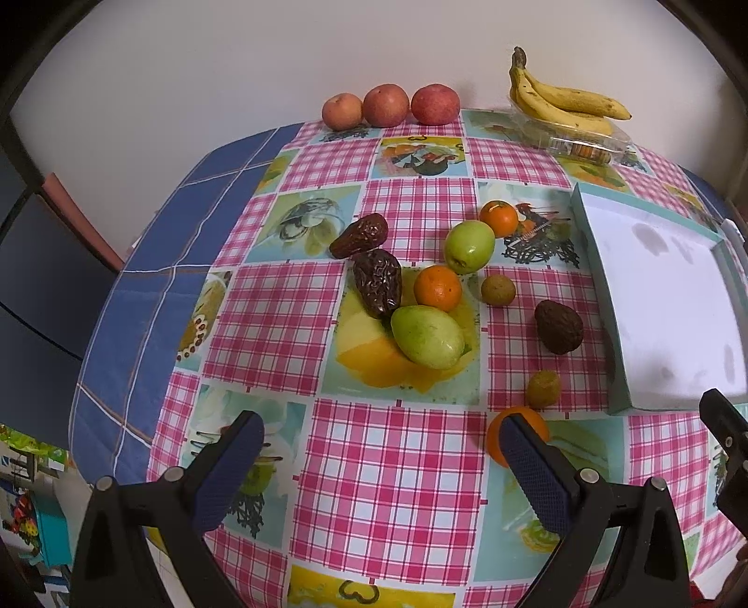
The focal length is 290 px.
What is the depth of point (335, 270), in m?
0.251
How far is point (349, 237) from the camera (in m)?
0.235
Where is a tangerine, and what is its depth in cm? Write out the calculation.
Position in the image: (437, 288)
Edge pixels: (415, 280), (461, 294)
Size in pixels = sqrt((461 - 415)**2 + (294 - 280)**2) = 48 px
Actual size ~ 3.4 cm
Depth = focal length * actual size / size in pixels = 290 * 3.4 / 48 = 20.5 cm
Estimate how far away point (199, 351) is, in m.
0.241
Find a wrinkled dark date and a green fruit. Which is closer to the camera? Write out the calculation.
Wrinkled dark date: pixel (377, 275), depth ~ 21.0 cm
Green fruit: pixel (427, 334), depth ~ 17.5 cm
Compare the depths: 17.5 < 21.0
Answer: green fruit
